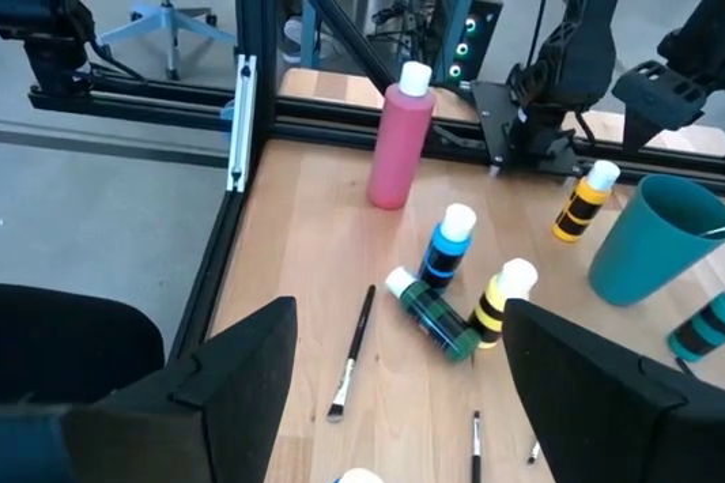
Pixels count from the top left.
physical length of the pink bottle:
162mm
